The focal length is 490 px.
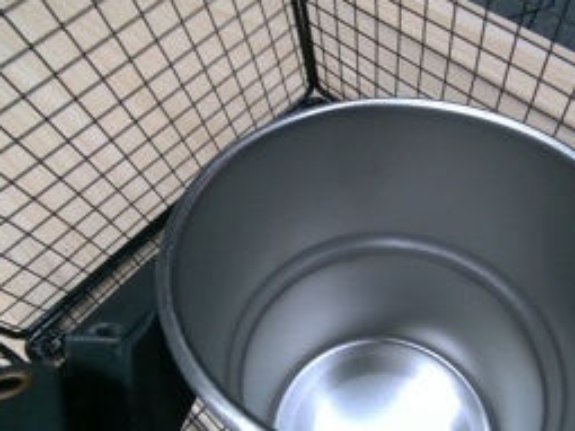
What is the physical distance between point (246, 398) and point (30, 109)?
0.962 feet

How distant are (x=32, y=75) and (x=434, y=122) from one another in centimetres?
32.6

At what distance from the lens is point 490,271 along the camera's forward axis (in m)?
0.101

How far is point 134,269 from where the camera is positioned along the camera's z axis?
25.8cm

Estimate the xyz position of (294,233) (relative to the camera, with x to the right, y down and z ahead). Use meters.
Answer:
(0.002, 0.004, 0.103)

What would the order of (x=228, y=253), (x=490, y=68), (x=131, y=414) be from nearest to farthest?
(x=131, y=414)
(x=228, y=253)
(x=490, y=68)

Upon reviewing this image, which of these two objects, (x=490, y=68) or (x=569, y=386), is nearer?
(x=569, y=386)

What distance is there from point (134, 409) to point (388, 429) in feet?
0.220

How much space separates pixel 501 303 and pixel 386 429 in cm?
4.1

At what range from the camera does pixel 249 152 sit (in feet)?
0.288

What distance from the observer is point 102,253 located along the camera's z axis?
26.6 cm

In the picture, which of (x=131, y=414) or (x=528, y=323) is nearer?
(x=131, y=414)

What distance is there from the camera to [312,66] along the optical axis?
277mm

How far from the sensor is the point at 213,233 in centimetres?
8.6

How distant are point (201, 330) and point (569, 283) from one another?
65mm

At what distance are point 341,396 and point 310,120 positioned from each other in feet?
0.229

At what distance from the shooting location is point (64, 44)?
0.353 metres

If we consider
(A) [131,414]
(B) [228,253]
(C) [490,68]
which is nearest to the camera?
(A) [131,414]

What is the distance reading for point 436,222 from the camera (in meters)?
0.105

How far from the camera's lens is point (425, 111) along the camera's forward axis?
8.8 centimetres

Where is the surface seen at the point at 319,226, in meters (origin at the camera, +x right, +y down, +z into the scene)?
(0.007, 0.003, 0.106)

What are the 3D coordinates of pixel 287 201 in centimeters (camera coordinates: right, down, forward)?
(0.0, -0.3, 9.8)

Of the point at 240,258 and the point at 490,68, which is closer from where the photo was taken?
the point at 240,258
